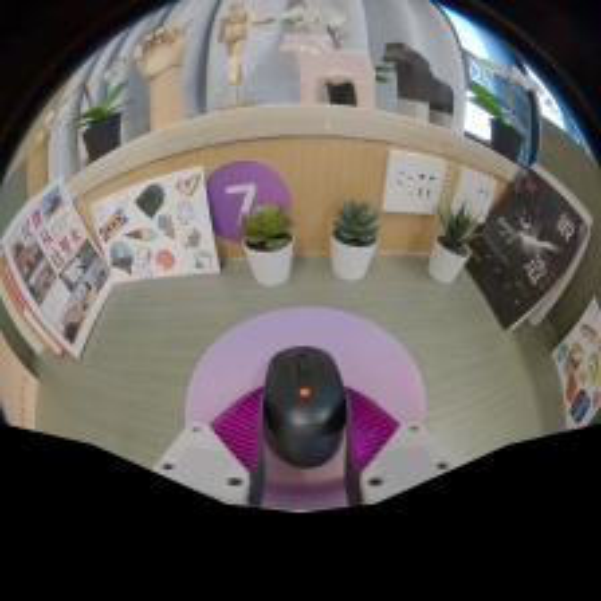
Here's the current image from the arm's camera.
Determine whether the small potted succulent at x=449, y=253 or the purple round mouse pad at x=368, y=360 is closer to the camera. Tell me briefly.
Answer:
Closer: the purple round mouse pad
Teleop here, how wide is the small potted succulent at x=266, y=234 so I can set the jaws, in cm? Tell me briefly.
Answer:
Best guess: 5.8 centimeters.
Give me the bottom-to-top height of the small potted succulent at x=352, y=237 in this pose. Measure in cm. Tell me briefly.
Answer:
I'd say 9.5 centimeters.
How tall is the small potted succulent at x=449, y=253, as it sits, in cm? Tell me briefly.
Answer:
I'd say 10.6 centimeters.
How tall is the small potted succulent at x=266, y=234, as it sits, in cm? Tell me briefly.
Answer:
It's 9.2 centimeters tall.
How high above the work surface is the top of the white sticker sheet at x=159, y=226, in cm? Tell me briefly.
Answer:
It reaches 13.9 centimeters.
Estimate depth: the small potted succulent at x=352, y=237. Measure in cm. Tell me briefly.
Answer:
Estimated at 26.7 centimeters.
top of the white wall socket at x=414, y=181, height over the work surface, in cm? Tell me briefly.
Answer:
Its top is 15.8 centimeters up.
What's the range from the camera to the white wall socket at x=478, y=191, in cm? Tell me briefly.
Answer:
Approximately 25.2 centimeters.
